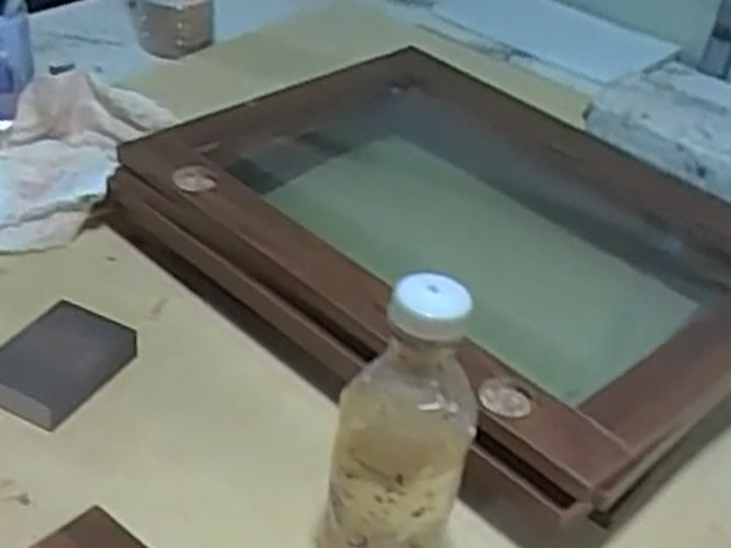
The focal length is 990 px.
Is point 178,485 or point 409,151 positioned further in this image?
point 409,151

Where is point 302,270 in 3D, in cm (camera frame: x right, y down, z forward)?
(-4.6, 0.0, 71.7)

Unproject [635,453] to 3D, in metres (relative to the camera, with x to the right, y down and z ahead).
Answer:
(0.160, 0.109, 0.589)

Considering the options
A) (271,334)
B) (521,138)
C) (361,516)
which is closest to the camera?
(361,516)

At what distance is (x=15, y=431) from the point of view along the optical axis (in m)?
0.68

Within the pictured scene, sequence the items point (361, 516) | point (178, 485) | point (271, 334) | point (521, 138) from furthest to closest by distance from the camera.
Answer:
1. point (521, 138)
2. point (271, 334)
3. point (178, 485)
4. point (361, 516)

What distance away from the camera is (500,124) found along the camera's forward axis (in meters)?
0.99

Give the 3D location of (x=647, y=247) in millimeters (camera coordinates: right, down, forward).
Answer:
(309, -24, 1117)

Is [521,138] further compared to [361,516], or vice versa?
[521,138]

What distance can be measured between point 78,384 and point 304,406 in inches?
6.57

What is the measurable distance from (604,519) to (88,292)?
1.482ft

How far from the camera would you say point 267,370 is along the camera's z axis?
30.13 inches

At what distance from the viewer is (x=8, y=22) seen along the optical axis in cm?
96.6

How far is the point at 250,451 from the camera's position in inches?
27.06

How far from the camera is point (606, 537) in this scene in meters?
0.65

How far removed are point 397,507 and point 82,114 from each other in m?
0.60

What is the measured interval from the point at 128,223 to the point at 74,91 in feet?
0.61

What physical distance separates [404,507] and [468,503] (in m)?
0.12

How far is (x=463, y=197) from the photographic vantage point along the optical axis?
112.1 centimetres

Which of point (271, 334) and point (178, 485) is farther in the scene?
point (271, 334)

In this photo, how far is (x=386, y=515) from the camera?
529 millimetres

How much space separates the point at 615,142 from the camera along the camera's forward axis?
95.2 cm

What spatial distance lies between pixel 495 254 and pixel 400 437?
2.371ft
